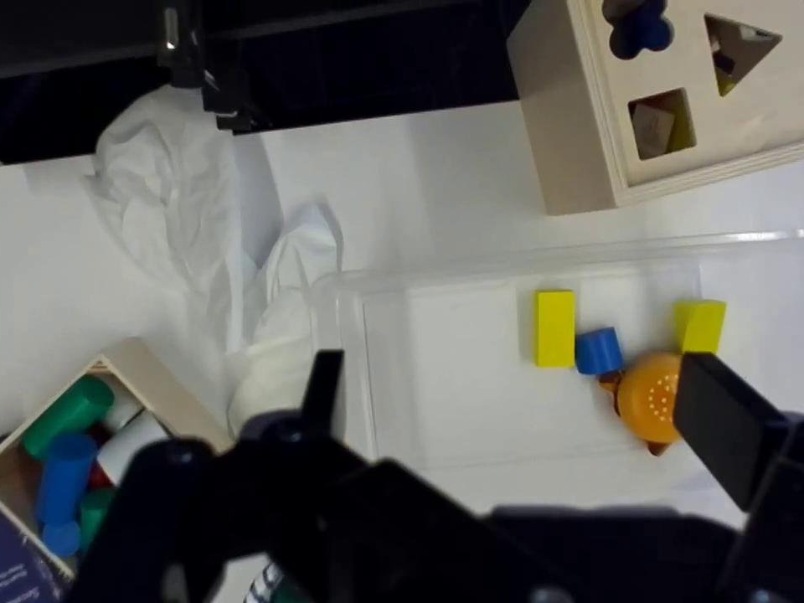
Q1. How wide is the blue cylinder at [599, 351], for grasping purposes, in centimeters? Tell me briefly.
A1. Measured across, the blue cylinder at [599, 351] comes to 3.4 centimeters.

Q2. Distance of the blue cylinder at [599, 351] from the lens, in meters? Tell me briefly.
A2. The depth of the blue cylinder at [599, 351] is 0.474 meters.

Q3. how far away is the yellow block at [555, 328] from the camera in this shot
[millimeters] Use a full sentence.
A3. The camera is separated from the yellow block at [555, 328] by 481 millimeters.

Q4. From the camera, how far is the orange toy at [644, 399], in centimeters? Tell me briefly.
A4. The depth of the orange toy at [644, 399] is 46.7 centimeters.

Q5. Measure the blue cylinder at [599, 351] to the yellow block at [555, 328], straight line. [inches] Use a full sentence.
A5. A straight line from the blue cylinder at [599, 351] to the yellow block at [555, 328] would be 1.4 inches long.

